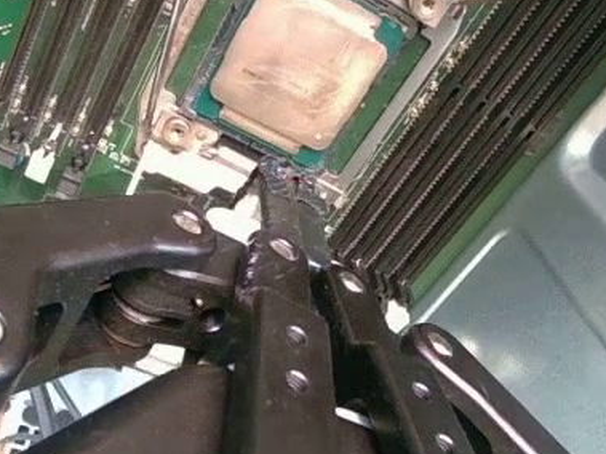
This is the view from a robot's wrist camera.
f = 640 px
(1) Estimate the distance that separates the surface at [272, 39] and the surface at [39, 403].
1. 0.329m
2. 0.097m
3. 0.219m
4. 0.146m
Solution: 4
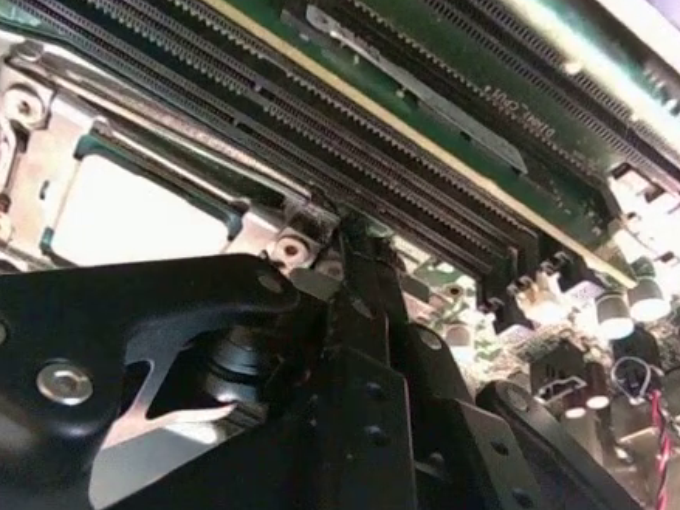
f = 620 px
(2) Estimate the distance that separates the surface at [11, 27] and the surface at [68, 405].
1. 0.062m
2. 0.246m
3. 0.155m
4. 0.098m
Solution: 4
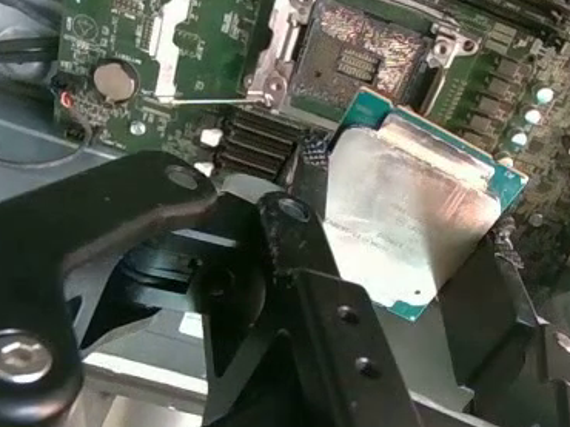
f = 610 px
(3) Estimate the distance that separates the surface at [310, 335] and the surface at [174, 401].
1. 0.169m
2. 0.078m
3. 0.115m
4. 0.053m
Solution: 1
